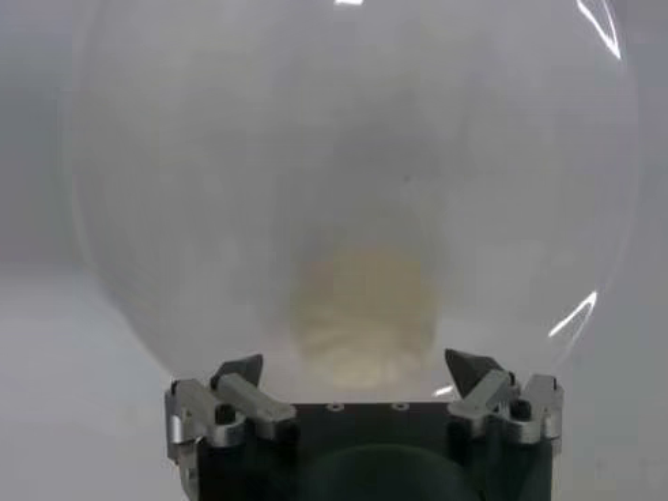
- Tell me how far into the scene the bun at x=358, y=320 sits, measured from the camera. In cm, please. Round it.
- 26cm.
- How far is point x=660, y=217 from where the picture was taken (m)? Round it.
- 0.31m.
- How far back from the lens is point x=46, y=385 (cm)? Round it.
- 23cm.
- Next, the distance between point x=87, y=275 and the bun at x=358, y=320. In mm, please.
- 145mm.
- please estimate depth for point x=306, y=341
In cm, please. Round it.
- 25cm.
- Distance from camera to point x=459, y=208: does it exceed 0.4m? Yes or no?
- No.
